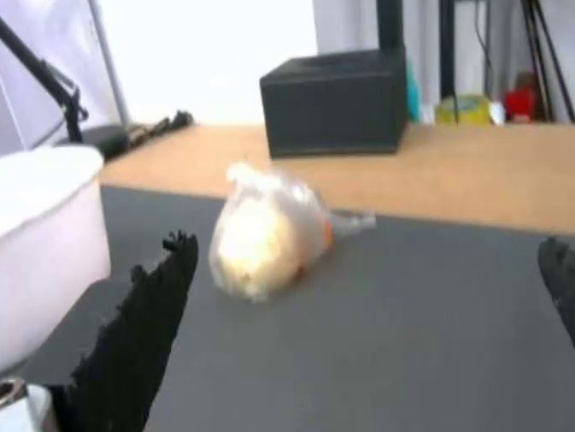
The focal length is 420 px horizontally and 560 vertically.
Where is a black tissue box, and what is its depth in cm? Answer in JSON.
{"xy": [339, 103], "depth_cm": 59.1}
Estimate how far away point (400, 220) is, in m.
0.45
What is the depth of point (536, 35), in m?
2.31
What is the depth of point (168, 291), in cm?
10.7
